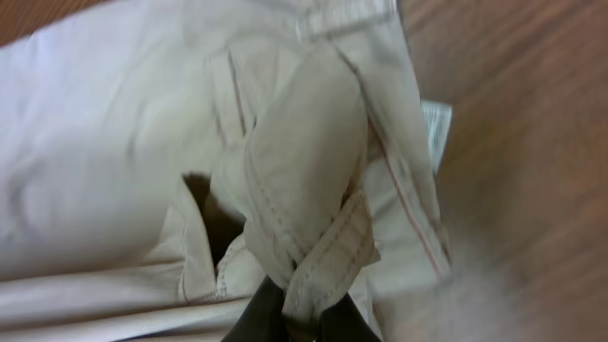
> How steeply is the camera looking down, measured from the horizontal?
about 71°
